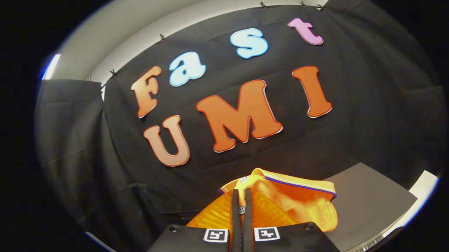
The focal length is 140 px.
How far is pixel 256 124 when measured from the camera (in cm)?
68.2

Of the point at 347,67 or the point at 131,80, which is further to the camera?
the point at 131,80

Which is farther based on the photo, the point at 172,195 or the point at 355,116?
the point at 172,195

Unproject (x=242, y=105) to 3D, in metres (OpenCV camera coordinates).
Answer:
(0.090, -0.118, 0.688)

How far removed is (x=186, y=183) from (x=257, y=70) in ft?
2.741

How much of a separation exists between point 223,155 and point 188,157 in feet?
0.658

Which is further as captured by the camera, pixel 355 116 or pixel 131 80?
pixel 131 80

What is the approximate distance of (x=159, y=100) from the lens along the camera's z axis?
2.515 feet

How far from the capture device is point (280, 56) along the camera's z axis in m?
0.647

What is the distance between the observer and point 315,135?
2.077ft

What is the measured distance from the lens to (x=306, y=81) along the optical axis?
0.630 meters

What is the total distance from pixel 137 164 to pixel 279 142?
3.126 ft

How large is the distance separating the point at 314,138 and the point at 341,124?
0.208 m

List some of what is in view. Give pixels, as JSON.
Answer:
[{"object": "orange shirt", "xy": [290, 201]}]

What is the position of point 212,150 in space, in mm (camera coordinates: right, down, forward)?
(-67, 147, 725)

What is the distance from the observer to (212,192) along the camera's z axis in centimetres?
74.2

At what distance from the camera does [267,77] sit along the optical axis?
0.664 m

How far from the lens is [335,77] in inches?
23.42
